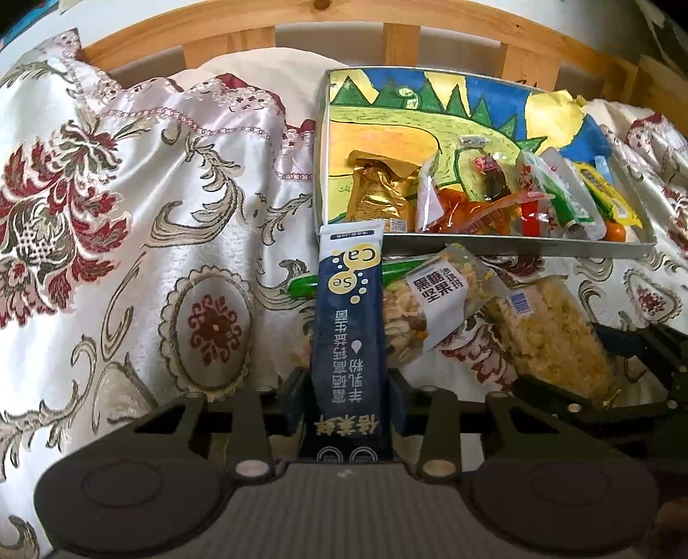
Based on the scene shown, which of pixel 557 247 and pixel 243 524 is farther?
pixel 557 247

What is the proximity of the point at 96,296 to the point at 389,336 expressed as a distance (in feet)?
0.647

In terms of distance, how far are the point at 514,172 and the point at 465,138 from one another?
65 mm

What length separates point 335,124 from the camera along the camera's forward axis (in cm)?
30.6

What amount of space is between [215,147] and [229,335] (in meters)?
0.172

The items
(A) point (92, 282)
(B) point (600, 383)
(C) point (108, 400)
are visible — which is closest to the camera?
(C) point (108, 400)

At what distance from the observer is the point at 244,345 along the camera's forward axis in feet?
0.587

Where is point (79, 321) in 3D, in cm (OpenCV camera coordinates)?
(-18.1, 1.5, 16.0)

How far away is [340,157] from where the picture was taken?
28.7cm

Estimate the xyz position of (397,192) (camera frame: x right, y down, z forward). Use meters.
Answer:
(0.043, -0.089, 0.257)

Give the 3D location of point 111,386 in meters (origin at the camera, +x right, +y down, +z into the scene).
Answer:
(-0.115, 0.043, 0.121)

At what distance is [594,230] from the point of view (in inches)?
8.30

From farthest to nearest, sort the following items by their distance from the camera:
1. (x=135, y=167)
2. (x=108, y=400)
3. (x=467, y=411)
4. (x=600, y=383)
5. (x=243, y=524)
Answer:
1. (x=135, y=167)
2. (x=600, y=383)
3. (x=108, y=400)
4. (x=467, y=411)
5. (x=243, y=524)

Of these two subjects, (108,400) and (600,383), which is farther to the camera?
(600,383)

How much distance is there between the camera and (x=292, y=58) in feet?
0.969

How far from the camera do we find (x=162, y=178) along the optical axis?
0.713ft

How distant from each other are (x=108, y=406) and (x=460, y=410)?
153mm

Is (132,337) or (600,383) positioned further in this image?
(600,383)

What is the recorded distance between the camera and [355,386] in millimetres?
134

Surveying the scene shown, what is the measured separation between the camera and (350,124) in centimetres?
30.6

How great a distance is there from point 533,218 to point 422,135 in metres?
0.157

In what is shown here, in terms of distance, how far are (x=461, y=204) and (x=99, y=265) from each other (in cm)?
27.8

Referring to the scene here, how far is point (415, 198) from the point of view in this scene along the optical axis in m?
0.257
